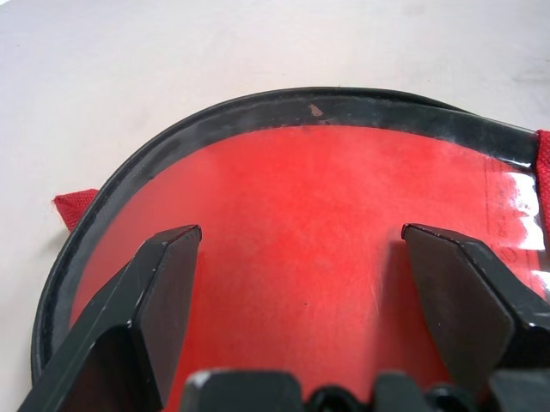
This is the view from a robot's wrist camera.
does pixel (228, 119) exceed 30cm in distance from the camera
No.

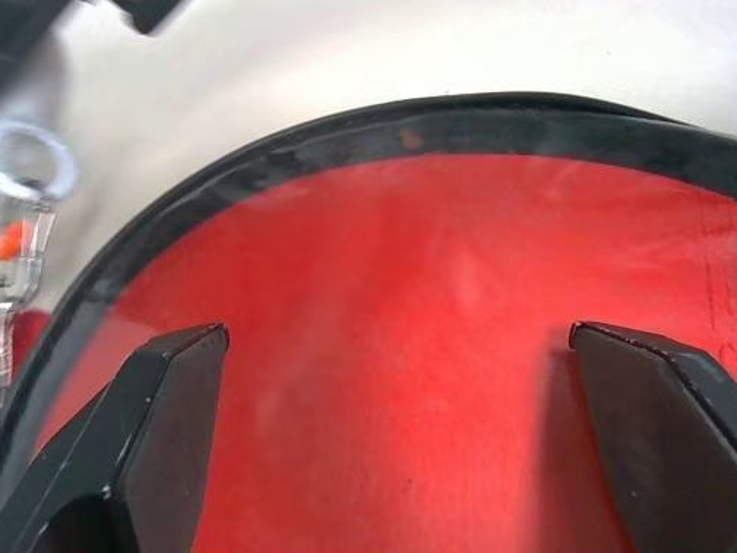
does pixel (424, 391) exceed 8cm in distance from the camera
Yes.

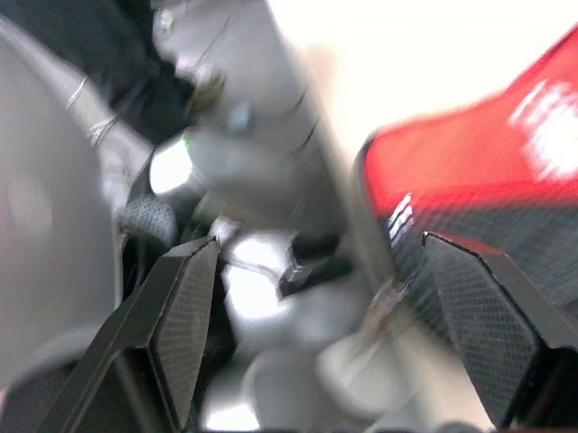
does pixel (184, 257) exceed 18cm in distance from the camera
No.

